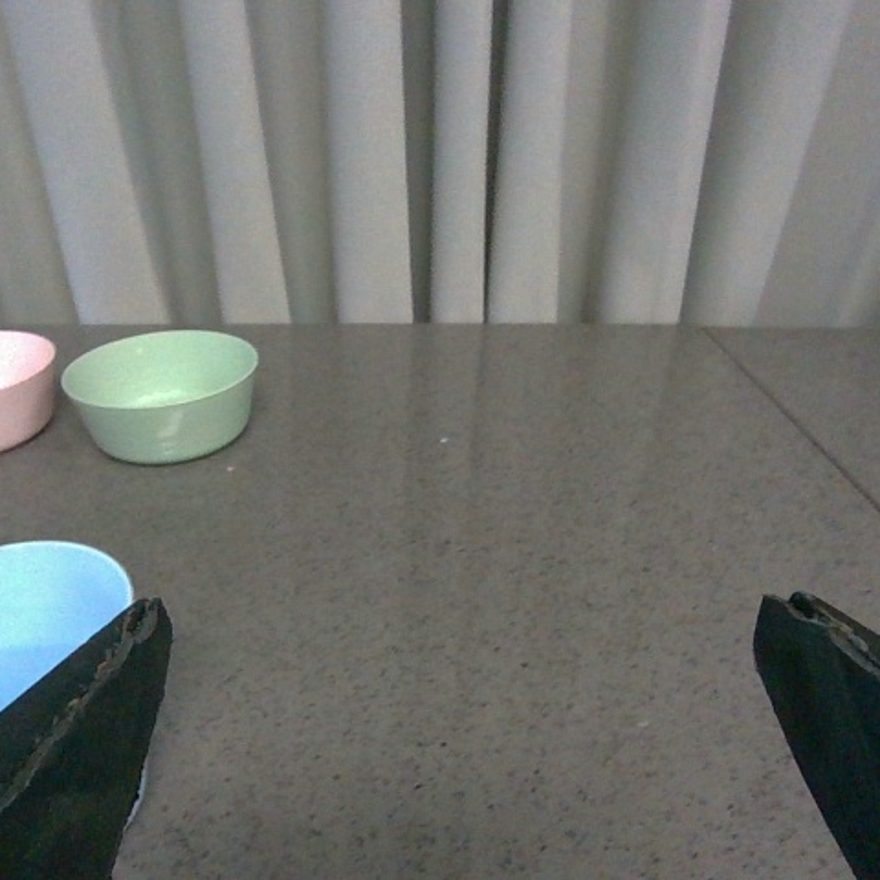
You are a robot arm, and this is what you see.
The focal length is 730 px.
**Would a small pan to the right move the green bowl at pixel (197, 404) closer to the edge of the picture? Answer in JSON.**
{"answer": "yes"}

**Could the gripper sweep through the whole right half of the photo and hit the part of the green bowl at pixel (197, 404)? Answer in JSON.**
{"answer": "no"}

